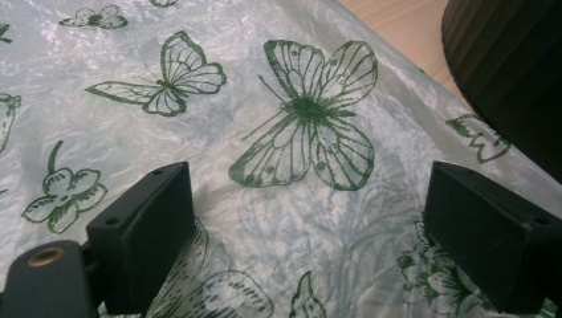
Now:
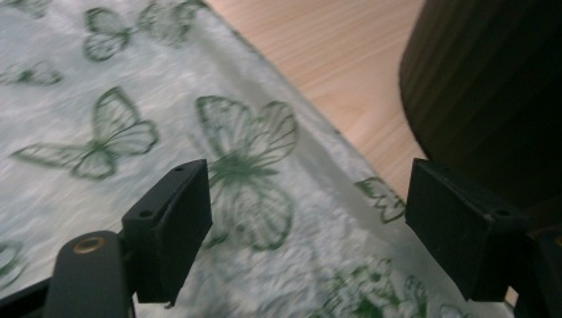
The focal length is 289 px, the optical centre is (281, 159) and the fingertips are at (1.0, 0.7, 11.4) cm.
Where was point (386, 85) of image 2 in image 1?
[428, 40]
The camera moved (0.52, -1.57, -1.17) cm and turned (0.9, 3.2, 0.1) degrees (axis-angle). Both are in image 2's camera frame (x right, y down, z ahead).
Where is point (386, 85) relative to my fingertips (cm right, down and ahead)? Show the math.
In image 1: (428, 40)
Lens distortion: small
Corrected for the turn = (428, 40) rotated by (-0.9, -3.2, -0.1) degrees = (407, 48)
Shift in y = 48 - 85 = -37 px
Pixels from centre = 48 - 159 = -111 px
Depth = (focal length * move down - pixels from centre * move ahead) / shift = (289 * (-1.57) - (-111) * (-1.17)) / (-37) = (-453.73 - 129.87) / (-37) = -583.6 / (-37) = 15.8 cm
Right of the camera = (x - centre x) * depth / focal length = (386 - 281) * 15.8 / 289 = 5.7 cm
Down from the camera = (y - centre y) * depth / focal length = (85 - 159) * 15.8 / 289 = -4.0 cm
From the fingertips = (right, down, depth) - fingertips = (5.7, -4.0, 15.8) - (1.0, 0.7, 11.4) = (4.7, -4.7, 4.4) cm
Between the fingers? no
